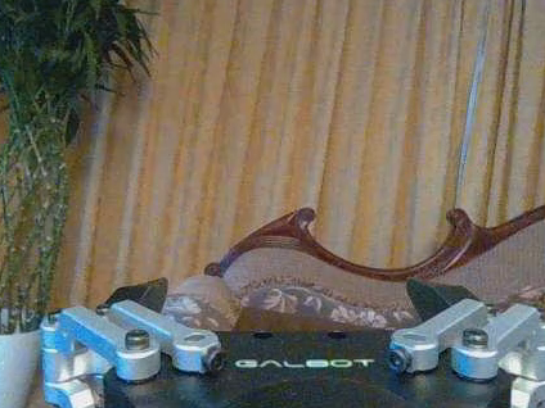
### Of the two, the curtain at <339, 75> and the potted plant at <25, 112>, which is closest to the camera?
potted plant

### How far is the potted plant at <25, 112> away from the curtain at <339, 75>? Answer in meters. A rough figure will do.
1.39

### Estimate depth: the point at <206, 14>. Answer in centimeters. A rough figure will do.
240

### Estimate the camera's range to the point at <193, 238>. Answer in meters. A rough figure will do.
2.46

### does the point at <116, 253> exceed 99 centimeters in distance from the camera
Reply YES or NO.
YES

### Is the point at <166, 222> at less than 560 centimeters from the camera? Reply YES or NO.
YES

